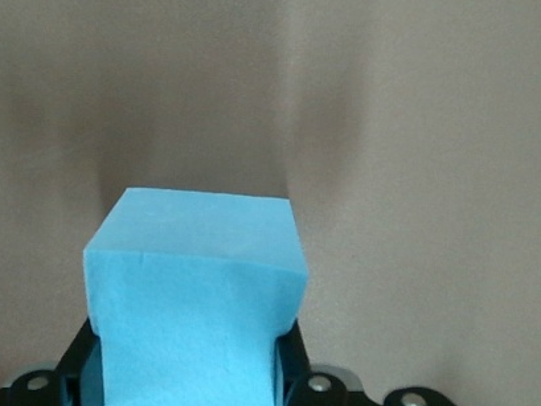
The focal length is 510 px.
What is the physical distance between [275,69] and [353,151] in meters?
0.04

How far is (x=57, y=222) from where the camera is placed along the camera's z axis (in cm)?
18.7

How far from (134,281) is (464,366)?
0.15 meters

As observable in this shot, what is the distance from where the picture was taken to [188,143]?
182 millimetres

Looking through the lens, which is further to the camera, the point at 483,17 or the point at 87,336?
the point at 483,17

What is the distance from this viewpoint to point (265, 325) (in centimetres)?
14.3

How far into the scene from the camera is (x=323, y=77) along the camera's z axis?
179 millimetres

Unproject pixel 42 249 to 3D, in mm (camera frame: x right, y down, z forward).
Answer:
(-87, 18, 189)

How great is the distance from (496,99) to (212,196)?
0.11 meters

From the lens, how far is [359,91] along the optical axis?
0.595 ft

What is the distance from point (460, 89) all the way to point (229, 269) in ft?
0.35

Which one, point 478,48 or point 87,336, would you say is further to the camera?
point 478,48

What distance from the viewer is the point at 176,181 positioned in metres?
0.19

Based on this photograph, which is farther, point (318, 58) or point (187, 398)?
point (318, 58)

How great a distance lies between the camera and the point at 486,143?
0.19 meters

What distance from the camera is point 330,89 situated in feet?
0.59

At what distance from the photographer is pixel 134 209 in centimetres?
16.1

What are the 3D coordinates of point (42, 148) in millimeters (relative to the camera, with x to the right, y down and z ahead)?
(-82, -20, 178)

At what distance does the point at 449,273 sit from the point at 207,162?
0.10 meters

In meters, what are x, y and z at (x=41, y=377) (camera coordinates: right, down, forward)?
(-0.053, 0.040, 0.116)

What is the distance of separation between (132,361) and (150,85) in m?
0.09
